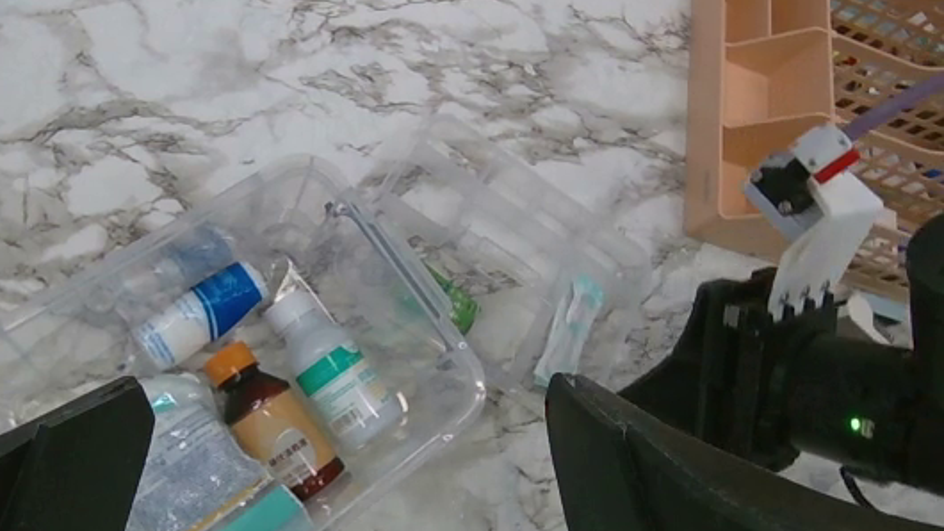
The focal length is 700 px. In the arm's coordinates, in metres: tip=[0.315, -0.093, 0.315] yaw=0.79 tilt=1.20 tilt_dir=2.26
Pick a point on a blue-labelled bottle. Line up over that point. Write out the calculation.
Blue-labelled bottle: pixel (200, 314)
Going straight down, the gripper lands at: (245, 474)
Error right in the image ≈ -0.030 m
Error up in the image ≈ 0.091 m
Image right, in the arm's axes = (cos(yaw), sin(yaw)) = (cos(0.79), sin(0.79)) = (0.704, 0.710)
Image up, in the arm's axes = (-sin(yaw), cos(yaw)) = (-0.710, 0.704)
Move = error right × image right + error up × image up = -0.030 × (0.704, 0.710) + 0.091 × (-0.710, 0.704) = (-0.086, 0.043) m
Goal = tip + move = (0.315, -0.093) + (-0.086, 0.043) = (0.229, -0.050) m
Distance to move = √((-0.086)² + 0.043²) = 0.096 m
Lined up before moving (within 0.02 m)? 0.096 ≥ 0.02, so no
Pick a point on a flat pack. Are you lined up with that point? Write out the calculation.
Flat pack: pixel (223, 517)
Going straight down, the gripper lands at: (245, 474)
Error right in the image ≈ -0.011 m
Error up in the image ≈ -0.023 m
Image right, in the arm's axes = (cos(yaw), sin(yaw)) = (cos(0.79), sin(0.79)) = (0.704, 0.710)
Image up, in the arm's axes = (-sin(yaw), cos(yaw)) = (-0.710, 0.704)
Move = error right × image right + error up × image up = -0.011 × (0.704, 0.710) + (-0.023) × (-0.710, 0.704) = (0.009, -0.024) m
Goal = tip + move = (0.315, -0.093) + (0.009, -0.024) = (0.324, -0.117) m
Distance to move = √(0.009² + (-0.024)²) = 0.026 m
Lined up (within 0.02 m)? 0.026 ≥ 0.02, so no
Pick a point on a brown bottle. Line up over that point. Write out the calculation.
Brown bottle: pixel (271, 424)
Going straight down, the gripper lands at: (245, 474)
Error right in the image ≈ 0.014 m
Error up in the image ≈ 0.028 m
Image right, in the arm's axes = (cos(yaw), sin(yaw)) = (cos(0.79), sin(0.79)) = (0.704, 0.710)
Image up, in the arm's axes = (-sin(yaw), cos(yaw)) = (-0.710, 0.704)
Move = error right × image right + error up × image up = 0.014 × (0.704, 0.710) + 0.028 × (-0.710, 0.704) = (-0.010, 0.030) m
Goal = tip + move = (0.315, -0.093) + (-0.010, 0.030) = (0.305, -0.063) m
Distance to move = √((-0.010)² + 0.030²) = 0.032 m
Lined up before moving (within 0.02 m)? 0.032 ≥ 0.02, so no
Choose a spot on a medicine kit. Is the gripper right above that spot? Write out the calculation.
Medicine kit: pixel (6, 364)
Going straight down, the gripper lands at: (245, 474)
Error right in the image ≈ -0.138 m
Error up in the image ≈ 0.063 m
Image right, in the arm's axes = (cos(yaw), sin(yaw)) = (cos(0.79), sin(0.79)) = (0.704, 0.710)
Image up, in the arm's axes = (-sin(yaw), cos(yaw)) = (-0.710, 0.704)
Move = error right × image right + error up × image up = -0.138 × (0.704, 0.710) + 0.063 × (-0.710, 0.704) = (-0.142, -0.054) m
Goal = tip + move = (0.315, -0.093) + (-0.142, -0.054) = (0.173, -0.147) m
Distance to move = √((-0.142)² + (-0.054)²) = 0.152 m
Lined up (within 0.02 m)? 0.152 ≥ 0.02, so no
